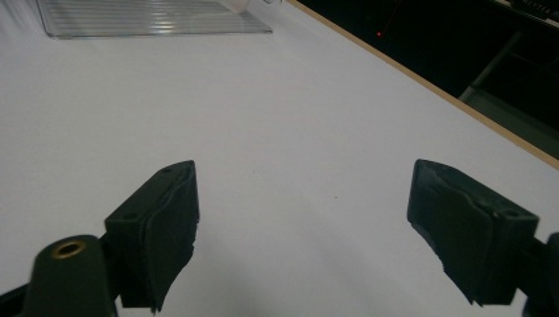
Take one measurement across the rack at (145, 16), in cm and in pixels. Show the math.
True span ≈ 24.3 cm
Edges: (41, 19), (257, 19)
Apparent span = 257 - 41 = 216 px
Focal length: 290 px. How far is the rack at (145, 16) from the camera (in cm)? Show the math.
Depth = focal length * true span / apparent span = 290 * 24.3 / 216 = 32.6 cm
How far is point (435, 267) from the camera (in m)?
0.179
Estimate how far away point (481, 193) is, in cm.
7.1
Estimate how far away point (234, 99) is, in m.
0.248
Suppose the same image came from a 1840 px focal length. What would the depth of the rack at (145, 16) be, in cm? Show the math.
Depth = focal length * true span / apparent span = 1840 * 24.3 / 216 = 207.0 cm
